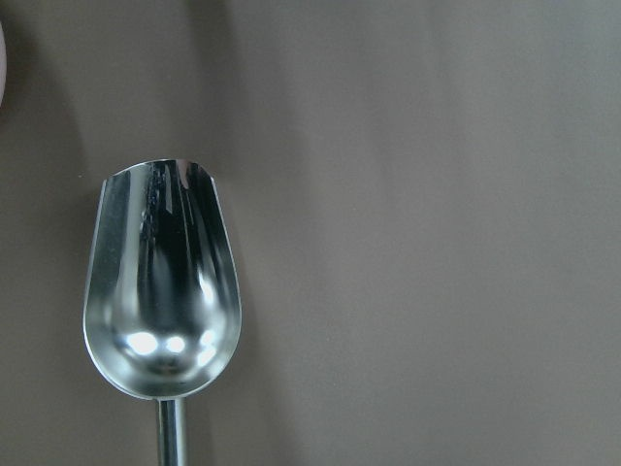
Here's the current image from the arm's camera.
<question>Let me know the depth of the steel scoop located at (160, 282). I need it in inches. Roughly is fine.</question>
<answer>11 inches.</answer>
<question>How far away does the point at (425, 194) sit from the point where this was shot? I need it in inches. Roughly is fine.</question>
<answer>12 inches.</answer>
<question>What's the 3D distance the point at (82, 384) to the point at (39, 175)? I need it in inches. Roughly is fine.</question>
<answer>6 inches.</answer>
